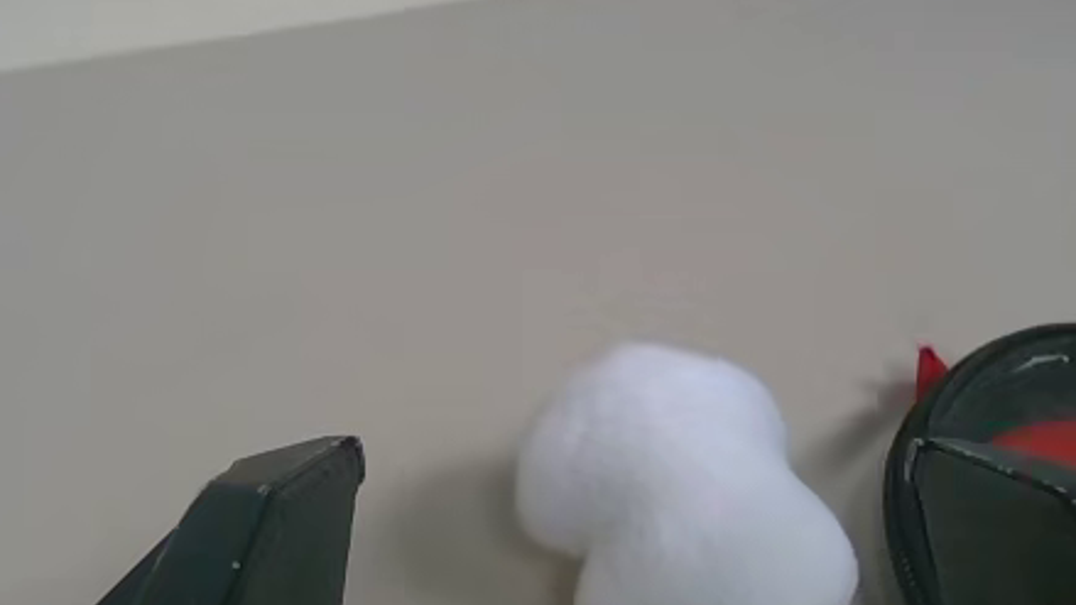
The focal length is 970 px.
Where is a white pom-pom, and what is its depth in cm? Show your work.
Location: (655, 478)
Endpoints: (578, 584), (789, 469)
Size in the image = sqrt((789 - 578)^2 + (584 - 469)^2) = 240 px
True size: about 4.1 cm
Distance from the camera = focal length * true size / size in the image = 970 * 4.1 / 240 = 16.6 cm
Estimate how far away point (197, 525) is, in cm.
7.3
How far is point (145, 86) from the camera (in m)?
0.336
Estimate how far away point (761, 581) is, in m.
0.154
